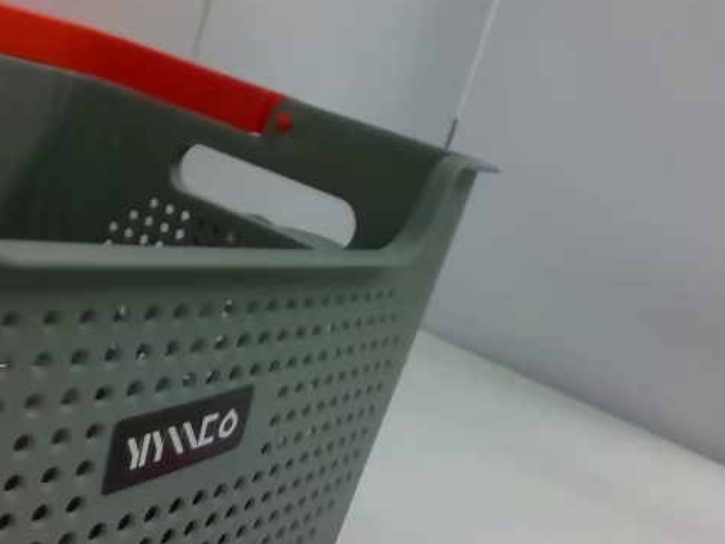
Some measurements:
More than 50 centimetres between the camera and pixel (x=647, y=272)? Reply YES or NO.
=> YES
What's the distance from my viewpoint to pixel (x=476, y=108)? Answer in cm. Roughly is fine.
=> 90 centimetres
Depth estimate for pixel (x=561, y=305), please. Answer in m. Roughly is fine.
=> 0.88 metres
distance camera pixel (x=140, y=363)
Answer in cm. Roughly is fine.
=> 23 centimetres
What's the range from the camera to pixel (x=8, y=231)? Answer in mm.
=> 488 millimetres
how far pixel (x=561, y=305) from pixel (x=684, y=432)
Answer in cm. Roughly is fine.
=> 15 centimetres
